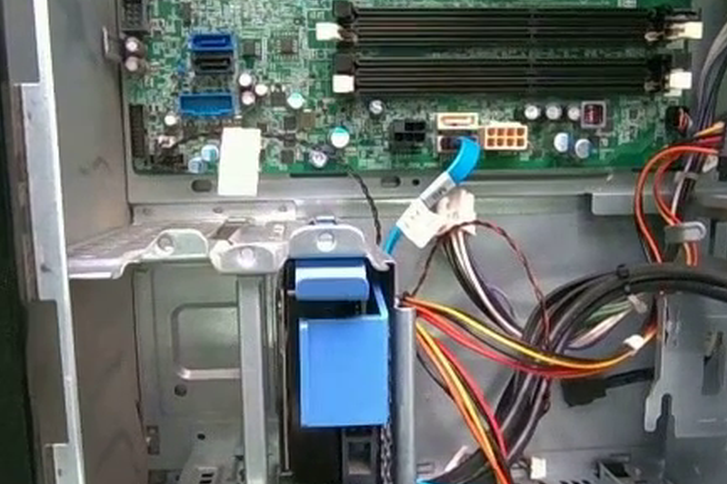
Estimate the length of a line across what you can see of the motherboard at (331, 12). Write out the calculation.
Real size: about 23.7 cm
Endpoints: (120, 12), (689, 12)
Apparent size = 689 - 120 = 569 px
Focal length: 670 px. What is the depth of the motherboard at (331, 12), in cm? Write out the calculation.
Depth = focal length * real size / apparent size = 670 * 23.7 / 569 = 27.9 cm
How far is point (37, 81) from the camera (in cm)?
13.3
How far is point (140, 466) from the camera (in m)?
0.284
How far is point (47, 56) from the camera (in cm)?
13.3
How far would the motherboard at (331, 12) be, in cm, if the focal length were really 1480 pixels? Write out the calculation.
Depth = focal length * real size / apparent size = 1480 * 23.7 / 569 = 61.6 cm
